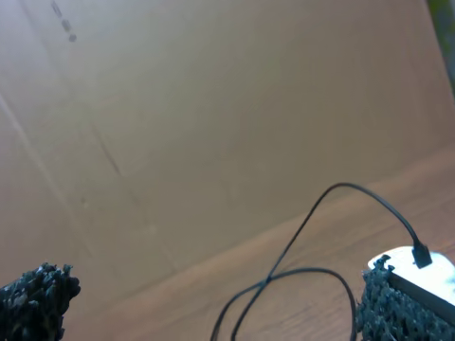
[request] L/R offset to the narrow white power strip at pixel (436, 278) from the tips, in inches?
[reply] Right by 8 inches.
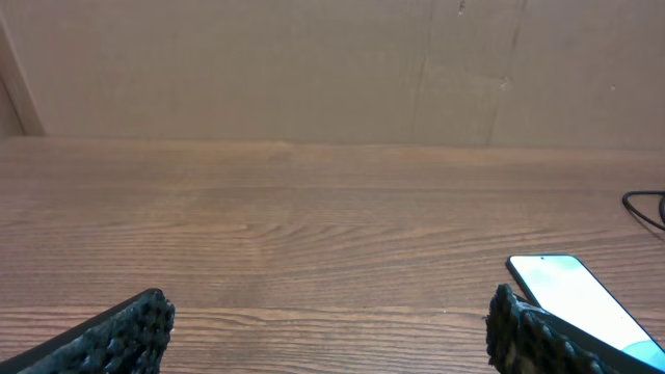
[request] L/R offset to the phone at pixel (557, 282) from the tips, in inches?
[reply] Right by 9 inches.
